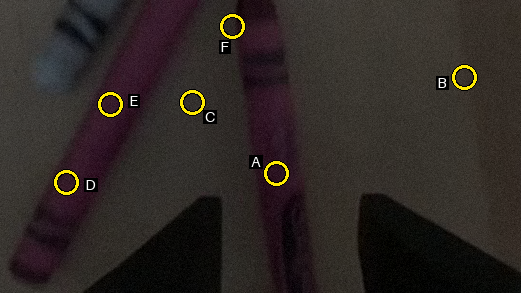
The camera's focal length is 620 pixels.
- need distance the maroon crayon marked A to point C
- 0.8 in.
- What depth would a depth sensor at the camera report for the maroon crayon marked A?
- 4.5 in.
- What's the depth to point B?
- 4.7 in.
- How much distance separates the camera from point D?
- 4.4 in.
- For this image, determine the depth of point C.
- 4.6 in.
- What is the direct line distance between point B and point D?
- 3.0 in.
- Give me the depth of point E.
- 4.3 in.
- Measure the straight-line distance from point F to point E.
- 1.1 in.
